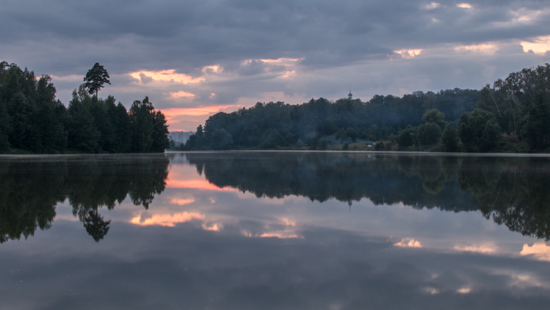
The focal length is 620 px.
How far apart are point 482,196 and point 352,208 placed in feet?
18.6

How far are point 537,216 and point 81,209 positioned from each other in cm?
1123

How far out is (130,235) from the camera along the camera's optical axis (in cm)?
1182

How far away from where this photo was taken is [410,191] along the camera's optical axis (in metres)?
22.0

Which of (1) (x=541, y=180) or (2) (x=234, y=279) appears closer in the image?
(2) (x=234, y=279)

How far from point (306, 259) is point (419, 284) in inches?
82.6

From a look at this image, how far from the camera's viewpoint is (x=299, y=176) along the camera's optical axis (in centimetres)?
3206

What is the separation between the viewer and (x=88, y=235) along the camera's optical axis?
11815 millimetres

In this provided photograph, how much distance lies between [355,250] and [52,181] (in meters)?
19.4

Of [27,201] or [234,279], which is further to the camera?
[27,201]

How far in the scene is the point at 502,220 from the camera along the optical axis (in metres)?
13.8

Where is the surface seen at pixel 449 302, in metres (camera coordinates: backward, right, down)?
(-6.96, 1.97, 1.67)

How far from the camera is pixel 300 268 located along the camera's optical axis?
881 centimetres

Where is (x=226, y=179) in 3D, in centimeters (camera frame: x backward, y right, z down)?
(-3025, -237, 122)

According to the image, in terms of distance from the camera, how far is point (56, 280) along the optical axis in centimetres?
800

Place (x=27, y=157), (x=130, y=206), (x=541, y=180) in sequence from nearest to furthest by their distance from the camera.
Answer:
(x=130, y=206), (x=541, y=180), (x=27, y=157)

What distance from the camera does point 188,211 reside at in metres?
16.3

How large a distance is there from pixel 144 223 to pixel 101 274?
5382 mm

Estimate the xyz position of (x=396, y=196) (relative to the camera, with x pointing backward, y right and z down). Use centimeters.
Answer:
(-2005, 396, 134)

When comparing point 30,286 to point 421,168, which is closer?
point 30,286

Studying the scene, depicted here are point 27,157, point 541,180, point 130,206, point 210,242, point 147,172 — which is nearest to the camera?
point 210,242

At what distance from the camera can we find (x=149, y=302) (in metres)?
7.00

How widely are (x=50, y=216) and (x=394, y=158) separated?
59.7 meters
